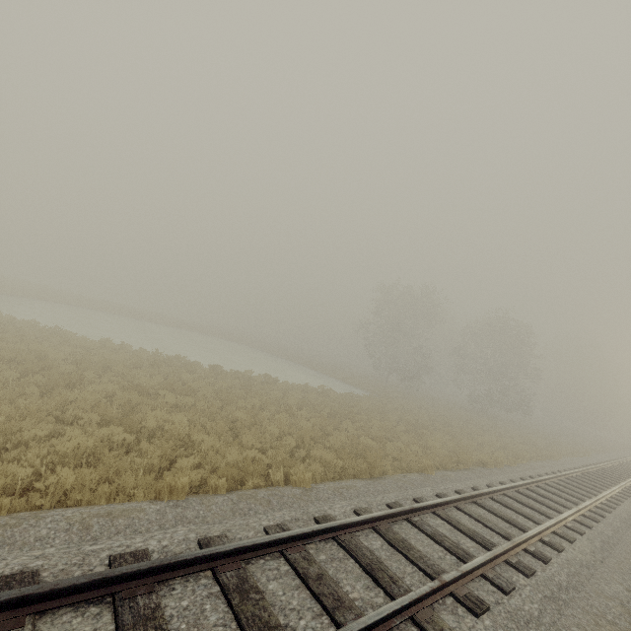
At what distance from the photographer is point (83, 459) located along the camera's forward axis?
684 cm

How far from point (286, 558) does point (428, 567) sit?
2.47 m

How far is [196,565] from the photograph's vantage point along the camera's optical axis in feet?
12.9

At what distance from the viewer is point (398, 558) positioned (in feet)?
17.5

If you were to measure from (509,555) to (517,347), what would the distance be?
113ft

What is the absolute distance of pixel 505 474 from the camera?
13.0 meters

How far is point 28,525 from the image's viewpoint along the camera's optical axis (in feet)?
13.5

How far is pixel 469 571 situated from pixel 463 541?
4.71 feet

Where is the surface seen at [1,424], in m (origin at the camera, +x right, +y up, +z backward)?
(-6.62, -2.30, -6.65)

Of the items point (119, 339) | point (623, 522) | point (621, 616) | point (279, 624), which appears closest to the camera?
point (279, 624)

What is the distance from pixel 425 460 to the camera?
11.0 meters

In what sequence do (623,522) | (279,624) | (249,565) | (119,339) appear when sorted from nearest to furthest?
(279,624), (249,565), (623,522), (119,339)

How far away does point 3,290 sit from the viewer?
1192 inches

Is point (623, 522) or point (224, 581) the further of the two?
point (623, 522)

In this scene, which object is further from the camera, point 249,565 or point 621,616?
point 621,616

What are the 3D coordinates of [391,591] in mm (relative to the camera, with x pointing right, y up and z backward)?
(1078, -3886, -4449)

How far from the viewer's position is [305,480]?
7.31 metres

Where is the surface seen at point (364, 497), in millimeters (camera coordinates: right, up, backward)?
(1164, -4338, -7523)

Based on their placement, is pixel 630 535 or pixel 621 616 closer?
pixel 621 616

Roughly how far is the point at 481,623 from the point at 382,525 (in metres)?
1.97

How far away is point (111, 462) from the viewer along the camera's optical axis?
20.4 feet

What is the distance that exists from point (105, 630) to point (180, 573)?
33.6 inches
